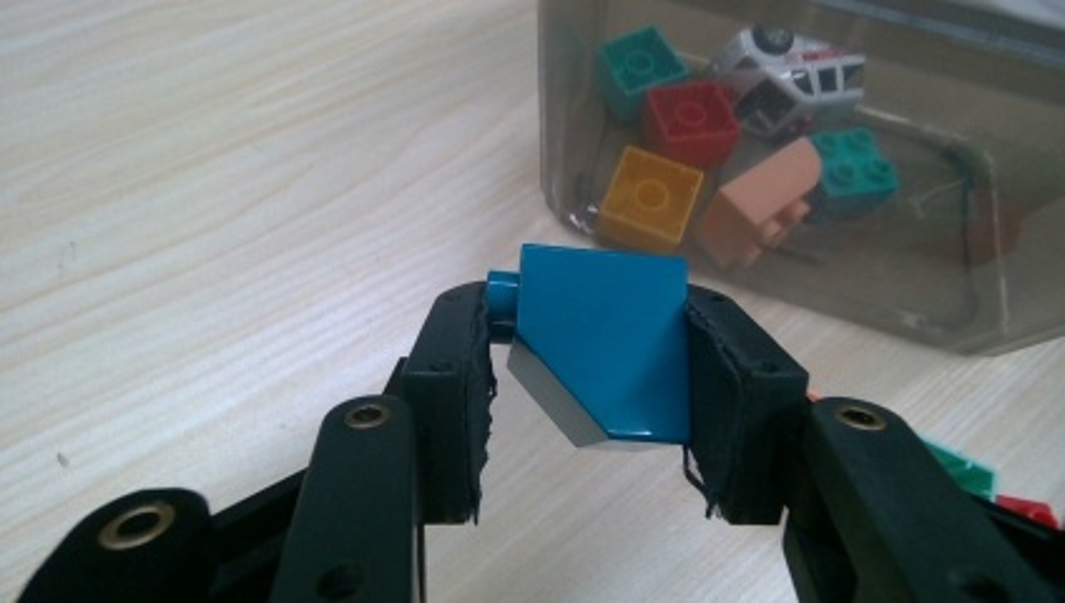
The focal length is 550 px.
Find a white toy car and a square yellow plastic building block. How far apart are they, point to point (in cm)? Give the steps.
White toy car: at (792, 76), depth ≈ 12.4 cm
Square yellow plastic building block: at (651, 194), depth ≈ 18.5 cm
Offset in the image plane ≈ 2.4 cm
Depth offset = 18.5 - 12.4 = 6.1 cm
Total distance = √(offset in the image plane² + depth offset²) = √(2.4² + 6.1²) = 6.6 cm
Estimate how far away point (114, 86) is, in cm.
25.5
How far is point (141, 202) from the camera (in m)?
0.23
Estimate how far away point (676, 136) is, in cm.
15.8
